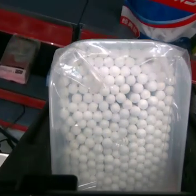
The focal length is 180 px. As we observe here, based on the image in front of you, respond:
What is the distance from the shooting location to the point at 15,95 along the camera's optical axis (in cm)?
70.5

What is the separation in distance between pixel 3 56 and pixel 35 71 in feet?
0.430

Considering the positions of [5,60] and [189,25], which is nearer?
[189,25]

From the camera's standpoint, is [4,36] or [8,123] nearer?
[4,36]

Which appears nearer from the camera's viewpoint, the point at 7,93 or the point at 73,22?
the point at 73,22

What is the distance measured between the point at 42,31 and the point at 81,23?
0.068 m

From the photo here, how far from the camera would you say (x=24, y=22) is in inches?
11.81

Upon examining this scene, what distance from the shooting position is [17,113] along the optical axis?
3.512 ft

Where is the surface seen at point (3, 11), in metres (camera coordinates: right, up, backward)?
(-0.156, 0.143, -0.292)

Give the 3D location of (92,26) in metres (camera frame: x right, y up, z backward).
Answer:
(-0.009, 0.120, -0.300)

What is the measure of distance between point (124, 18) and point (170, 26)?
76mm

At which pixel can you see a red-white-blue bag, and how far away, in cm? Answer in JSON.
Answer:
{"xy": [170, 13], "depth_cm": 24.0}

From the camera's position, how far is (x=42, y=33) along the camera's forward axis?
30.5 centimetres

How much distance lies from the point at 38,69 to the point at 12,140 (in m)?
0.570

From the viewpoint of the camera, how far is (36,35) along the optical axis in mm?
309

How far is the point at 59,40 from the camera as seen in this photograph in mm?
309

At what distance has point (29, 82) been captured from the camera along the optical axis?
720 millimetres

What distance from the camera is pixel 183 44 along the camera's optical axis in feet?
0.979
